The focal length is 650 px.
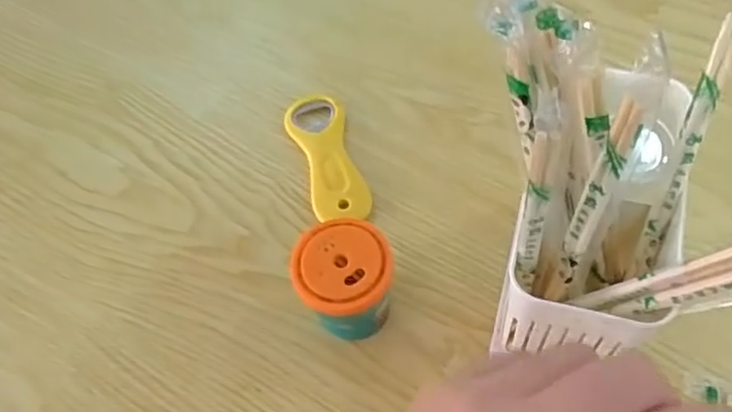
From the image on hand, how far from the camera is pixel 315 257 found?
37.9 centimetres

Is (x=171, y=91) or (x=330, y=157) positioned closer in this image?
(x=330, y=157)

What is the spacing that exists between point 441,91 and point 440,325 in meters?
0.196

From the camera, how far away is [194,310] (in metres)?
0.443

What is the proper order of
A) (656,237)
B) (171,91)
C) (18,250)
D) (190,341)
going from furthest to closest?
(171,91) > (18,250) > (190,341) > (656,237)

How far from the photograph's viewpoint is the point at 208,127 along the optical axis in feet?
1.736

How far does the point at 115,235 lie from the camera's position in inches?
18.92

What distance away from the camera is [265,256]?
465 millimetres

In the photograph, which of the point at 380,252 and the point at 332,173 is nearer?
the point at 380,252

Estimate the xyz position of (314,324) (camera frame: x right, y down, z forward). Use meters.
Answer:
(-0.035, 0.080, 0.434)

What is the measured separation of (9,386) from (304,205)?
0.233m

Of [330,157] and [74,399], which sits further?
[330,157]

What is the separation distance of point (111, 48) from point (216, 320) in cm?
29.6

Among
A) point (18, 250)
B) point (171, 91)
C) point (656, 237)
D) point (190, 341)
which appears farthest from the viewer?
point (171, 91)

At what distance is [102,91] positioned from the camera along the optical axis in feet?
1.839

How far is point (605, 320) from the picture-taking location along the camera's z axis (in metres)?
0.297

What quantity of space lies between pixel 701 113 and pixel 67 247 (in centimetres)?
42.5

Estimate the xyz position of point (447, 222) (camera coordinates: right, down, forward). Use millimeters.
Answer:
(59, 12, 467)

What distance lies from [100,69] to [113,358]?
0.274 metres

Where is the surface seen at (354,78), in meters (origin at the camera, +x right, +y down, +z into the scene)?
(-0.009, -0.106, 0.542)

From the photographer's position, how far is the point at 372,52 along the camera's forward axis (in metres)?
0.553

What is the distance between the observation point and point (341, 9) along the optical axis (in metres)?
0.585
